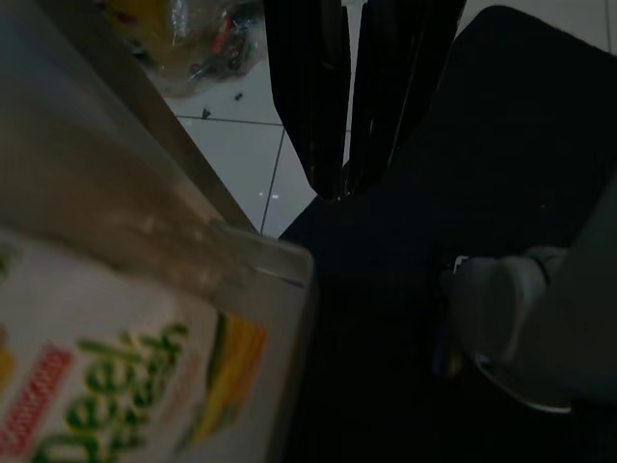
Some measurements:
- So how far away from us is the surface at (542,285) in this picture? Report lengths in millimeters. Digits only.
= 263
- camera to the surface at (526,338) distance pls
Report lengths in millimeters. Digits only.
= 264
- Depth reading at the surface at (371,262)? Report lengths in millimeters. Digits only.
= 593
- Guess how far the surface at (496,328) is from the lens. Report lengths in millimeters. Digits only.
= 296
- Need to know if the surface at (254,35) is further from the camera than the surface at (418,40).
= yes
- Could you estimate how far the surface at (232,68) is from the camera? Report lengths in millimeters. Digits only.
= 733
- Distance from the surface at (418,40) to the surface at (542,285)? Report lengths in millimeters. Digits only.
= 249
